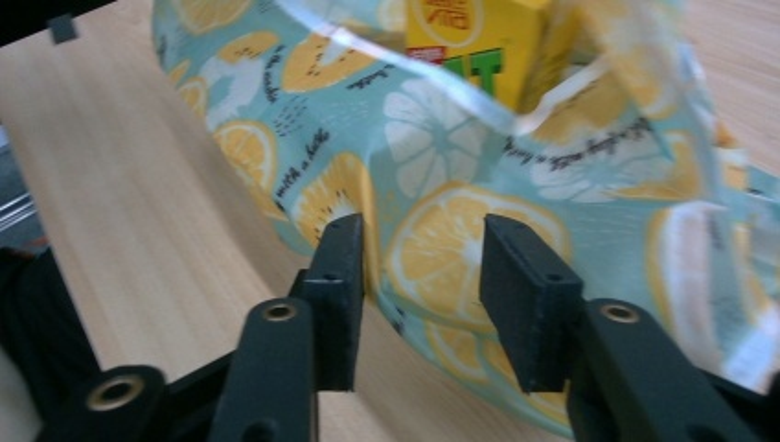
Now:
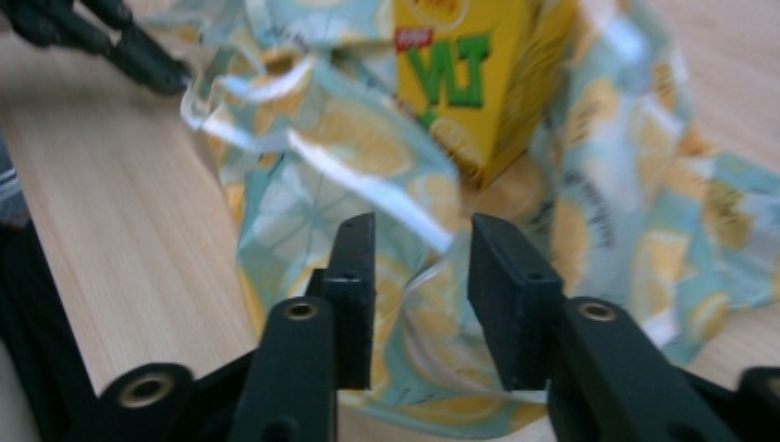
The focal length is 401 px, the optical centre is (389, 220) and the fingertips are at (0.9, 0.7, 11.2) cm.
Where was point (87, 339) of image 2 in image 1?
[109, 358]
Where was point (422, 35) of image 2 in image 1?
[434, 56]
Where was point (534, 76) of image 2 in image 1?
[542, 87]
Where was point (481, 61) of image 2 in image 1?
[493, 76]
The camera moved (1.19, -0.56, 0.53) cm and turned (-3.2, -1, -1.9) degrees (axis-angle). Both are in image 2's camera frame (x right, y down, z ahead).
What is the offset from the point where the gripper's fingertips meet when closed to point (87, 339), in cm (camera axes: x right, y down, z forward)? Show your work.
Match in image 1: (109, 358)
Lens distortion: small
Without the rotation = (109, 358) rotated by (3.2, 1, 1.9) degrees = (120, 323)
Disparity in x = 120 - 87 = 33 px
Pixels from centre = 120 - 389 = -269 px
Depth = (focal length * move right - pixels from centre * move ahead) / disparity = (401 * 1.19 - (-269) * 0.53) / 33 = (477.19 - (-142.57)) / 33 = 619.76 / 33 = 18.8 cm
Right of the camera ≈ -14.3 cm
Down from the camera ≈ 5.7 cm
From the fingertips = (right, down, depth) - fingertips = (-14.3, 5.7, 18.8) - (0.9, 0.7, 11.2) = (-15.2, 5.0, 7.6) cm
Would the fingertips close on that exact spot? no
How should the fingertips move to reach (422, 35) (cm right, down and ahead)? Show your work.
Match in image 1: (434, 56)
Lens distortion: small
Without the rotation = (434, 56) rotated by (3.2, 1, 1.9) degrees = (448, 31)
Disparity in x = 448 - 422 = 26 px
Pixels from centre = 448 - 389 = 59 px
Depth = (focal length * move right - pixels from centre * move ahead) / disparity = (401 * 1.19 - 59 * 0.53) / 26 = (477.19 - 31.27) / 26 = 445.92 / 26 = 17.2 cm
Right of the camera = (x - centre x) * depth / focal length = (422 - 389) * 17.2 / 401 = 1.4 cm
Down from the camera = (y - centre y) * depth / focal length = (35 - 220) * 17.2 / 401 = -7.9 cm
From the fingertips = (right, down, depth) - fingertips = (1.4, -7.9, 17.2) - (0.9, 0.7, 11.2) = (0.5, -8.6, 6.0) cm
Would the fingertips close on that exact spot? no
